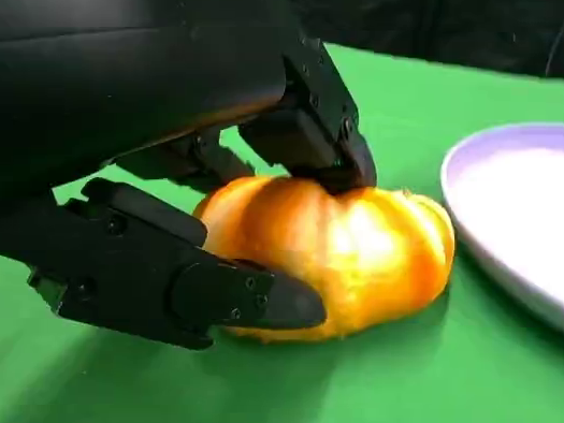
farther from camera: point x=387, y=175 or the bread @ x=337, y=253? Point x=387, y=175
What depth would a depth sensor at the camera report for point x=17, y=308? 0.158 m
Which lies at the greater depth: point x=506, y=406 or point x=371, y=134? Point x=371, y=134
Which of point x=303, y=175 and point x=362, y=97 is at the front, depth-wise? Point x=303, y=175
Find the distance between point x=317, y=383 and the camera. 0.135 m
